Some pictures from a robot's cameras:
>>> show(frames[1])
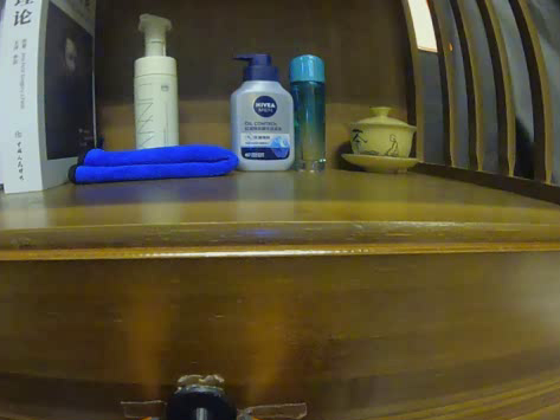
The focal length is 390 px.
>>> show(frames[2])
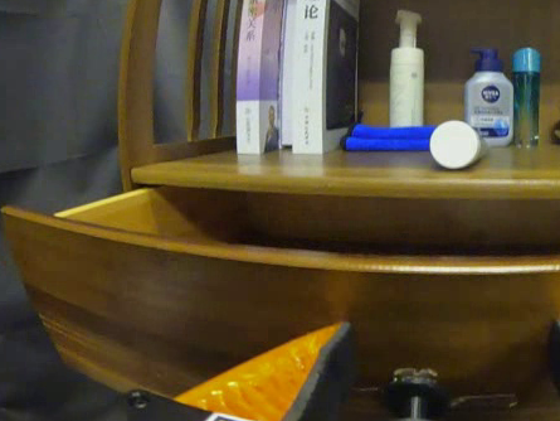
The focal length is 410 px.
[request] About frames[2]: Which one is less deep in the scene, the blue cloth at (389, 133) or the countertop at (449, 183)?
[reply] The countertop.
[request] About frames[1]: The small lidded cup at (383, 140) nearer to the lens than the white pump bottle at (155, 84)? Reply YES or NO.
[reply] NO.
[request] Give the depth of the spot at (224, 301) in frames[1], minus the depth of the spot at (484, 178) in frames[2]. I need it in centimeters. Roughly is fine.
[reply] -11 centimetres.
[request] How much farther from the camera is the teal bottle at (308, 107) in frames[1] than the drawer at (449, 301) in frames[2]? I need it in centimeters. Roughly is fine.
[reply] 25 centimetres.
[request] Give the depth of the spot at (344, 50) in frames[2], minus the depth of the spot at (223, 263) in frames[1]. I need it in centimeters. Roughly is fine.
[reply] 35 centimetres.
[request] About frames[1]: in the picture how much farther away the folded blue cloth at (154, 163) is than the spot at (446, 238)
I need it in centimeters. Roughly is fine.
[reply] About 16 centimetres.
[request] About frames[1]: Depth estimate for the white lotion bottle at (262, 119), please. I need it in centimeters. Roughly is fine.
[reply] About 36 centimetres.
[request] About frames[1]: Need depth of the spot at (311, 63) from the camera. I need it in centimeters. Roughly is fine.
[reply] About 37 centimetres.
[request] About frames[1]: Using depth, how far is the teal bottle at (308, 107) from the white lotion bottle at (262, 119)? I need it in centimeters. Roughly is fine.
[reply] About 6 centimetres.
